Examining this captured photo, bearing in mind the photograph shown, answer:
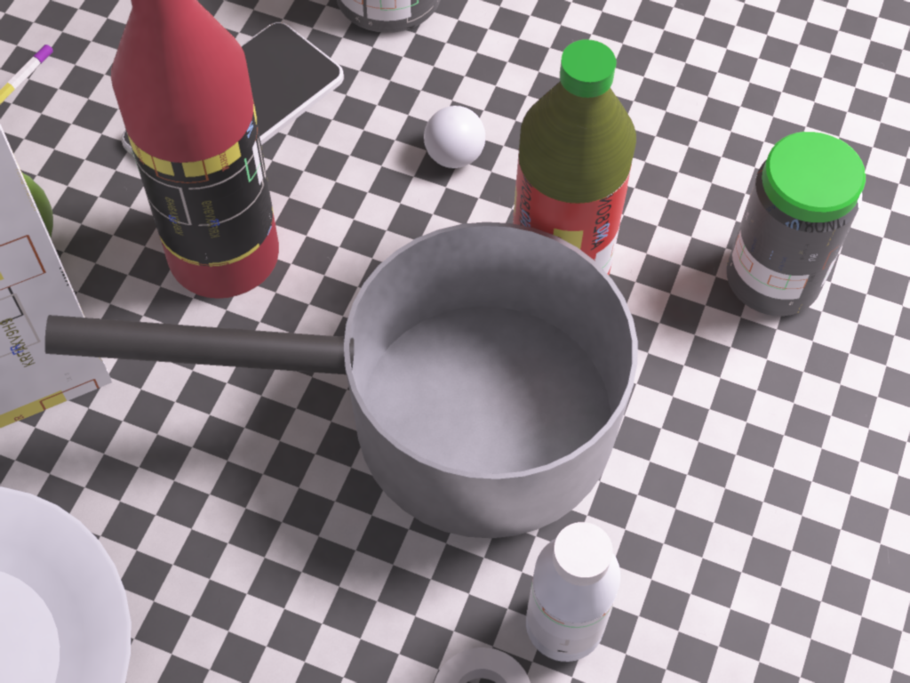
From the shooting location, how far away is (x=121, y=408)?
0.883 meters

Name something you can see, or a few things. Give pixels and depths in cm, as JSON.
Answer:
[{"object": "ball", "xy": [454, 137], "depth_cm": 94.4}, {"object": "jar", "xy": [795, 222], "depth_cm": 82.9}]

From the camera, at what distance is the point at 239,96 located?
77.8 cm

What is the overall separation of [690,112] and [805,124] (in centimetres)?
8.3

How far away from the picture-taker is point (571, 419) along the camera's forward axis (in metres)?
0.878

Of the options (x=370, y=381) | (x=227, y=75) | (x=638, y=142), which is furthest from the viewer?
(x=638, y=142)

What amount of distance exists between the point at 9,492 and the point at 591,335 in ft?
1.213

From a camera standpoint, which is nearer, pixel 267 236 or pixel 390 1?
pixel 267 236

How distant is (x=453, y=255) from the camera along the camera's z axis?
2.829 ft

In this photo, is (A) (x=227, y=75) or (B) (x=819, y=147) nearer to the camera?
(A) (x=227, y=75)

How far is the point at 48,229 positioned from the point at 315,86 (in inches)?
8.68

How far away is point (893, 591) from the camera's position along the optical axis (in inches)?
32.62

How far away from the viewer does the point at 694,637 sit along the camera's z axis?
81.4cm

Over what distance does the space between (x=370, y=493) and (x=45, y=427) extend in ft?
0.693

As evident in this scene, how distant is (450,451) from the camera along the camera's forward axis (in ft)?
2.842

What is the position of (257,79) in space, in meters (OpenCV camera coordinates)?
(-0.144, -0.190, 1.006)

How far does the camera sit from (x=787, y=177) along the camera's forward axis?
32.45 inches

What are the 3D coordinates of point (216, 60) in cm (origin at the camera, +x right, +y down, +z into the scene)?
(-13.0, -15.3, 75.5)
